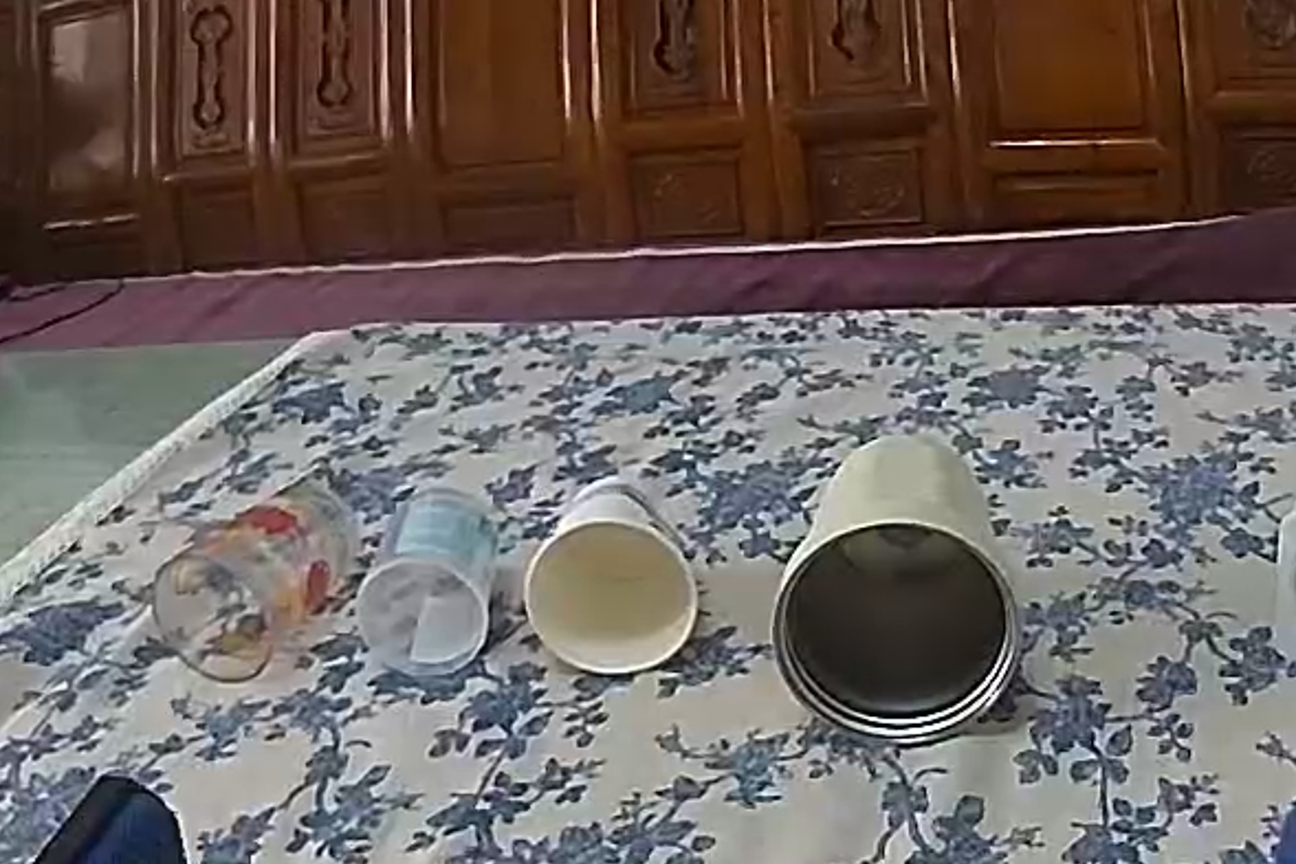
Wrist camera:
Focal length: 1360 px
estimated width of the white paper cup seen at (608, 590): 0.072 meters.
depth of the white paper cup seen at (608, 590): 0.564 meters.
